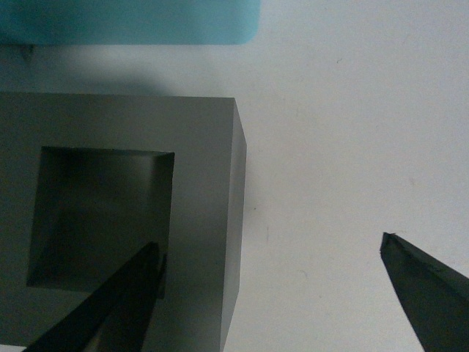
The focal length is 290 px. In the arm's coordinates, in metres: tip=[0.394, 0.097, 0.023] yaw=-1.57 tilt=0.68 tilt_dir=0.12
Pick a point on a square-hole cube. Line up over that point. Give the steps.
Square-hole cube: pixel (204, 182)
Where the gripper would land: (259, 235)
Error right in the picture ≈ -0.018 m
Error up in the picture ≈ 0.022 m
Picture right, in the arm's axes = (cos(yaw), sin(yaw)) = (cos(-1.57), sin(-1.57)) = (0.001, -1.000)
Picture up, in the arm's axes = (-sin(yaw), cos(yaw)) = (1.000, 0.001)
Move = error right × picture right + error up × picture up = -0.018 × (0.001, -1.000) + 0.022 × (1.000, 0.001) = (0.022, 0.018) m
Goal = tip + move = (0.394, 0.097) + (0.022, 0.018) = (0.416, 0.115) m
Length of the move = √(0.022² + 0.018²) = 0.028 m
Lined up before the move (within 0.02 m)? 0.028 ≥ 0.02, so no
